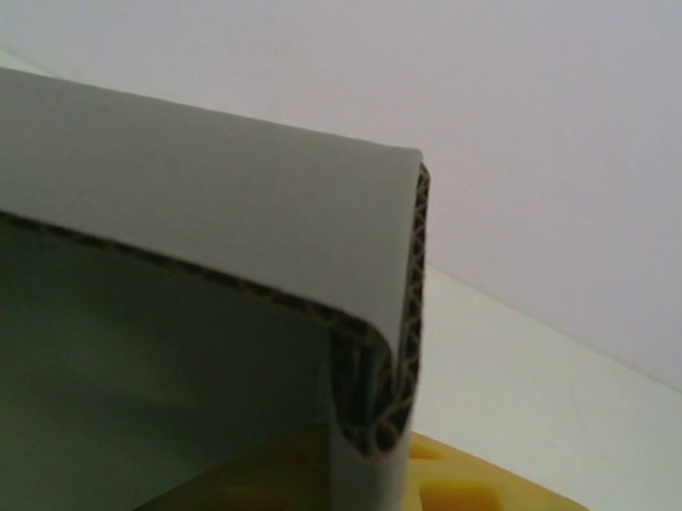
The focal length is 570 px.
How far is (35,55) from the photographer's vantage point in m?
0.43

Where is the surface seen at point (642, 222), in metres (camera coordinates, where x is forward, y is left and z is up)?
(0.461, -0.249, 0.028)

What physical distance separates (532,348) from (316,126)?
10.88 inches

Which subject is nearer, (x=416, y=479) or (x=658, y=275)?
(x=416, y=479)

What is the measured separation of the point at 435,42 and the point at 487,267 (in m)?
0.20

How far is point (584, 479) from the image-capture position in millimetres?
427

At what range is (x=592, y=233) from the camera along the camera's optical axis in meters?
0.47

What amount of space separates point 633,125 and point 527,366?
8.49 inches

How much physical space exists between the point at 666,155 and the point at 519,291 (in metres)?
0.17

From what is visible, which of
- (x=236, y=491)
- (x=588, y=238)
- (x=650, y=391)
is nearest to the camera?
(x=236, y=491)

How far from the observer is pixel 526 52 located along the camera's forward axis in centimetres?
39.3

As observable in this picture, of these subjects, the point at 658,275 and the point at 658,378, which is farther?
the point at 658,378

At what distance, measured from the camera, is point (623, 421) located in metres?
0.51

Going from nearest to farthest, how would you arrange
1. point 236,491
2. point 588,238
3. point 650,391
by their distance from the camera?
point 236,491 → point 588,238 → point 650,391

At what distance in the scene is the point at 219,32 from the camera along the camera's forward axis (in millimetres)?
407

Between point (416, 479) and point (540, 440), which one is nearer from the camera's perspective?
point (416, 479)

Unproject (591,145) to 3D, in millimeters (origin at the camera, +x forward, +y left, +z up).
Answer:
(430, -193, 85)

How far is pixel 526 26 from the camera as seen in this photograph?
38.3cm

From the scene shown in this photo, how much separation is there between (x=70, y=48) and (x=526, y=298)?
438mm

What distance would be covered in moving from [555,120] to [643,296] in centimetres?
20.0

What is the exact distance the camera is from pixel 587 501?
1.353 ft

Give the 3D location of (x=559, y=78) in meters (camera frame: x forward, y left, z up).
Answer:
(0.402, -0.158, 0.128)

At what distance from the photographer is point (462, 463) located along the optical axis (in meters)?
0.08
